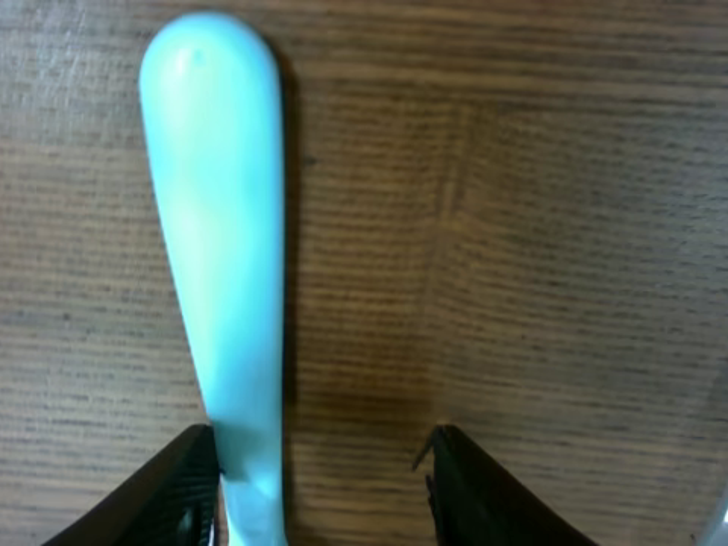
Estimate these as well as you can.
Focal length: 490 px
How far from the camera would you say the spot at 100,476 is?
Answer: 4.0 in
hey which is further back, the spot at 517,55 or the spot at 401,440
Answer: The spot at 401,440
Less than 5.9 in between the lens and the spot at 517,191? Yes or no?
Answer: Yes
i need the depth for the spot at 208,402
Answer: 3.7 in
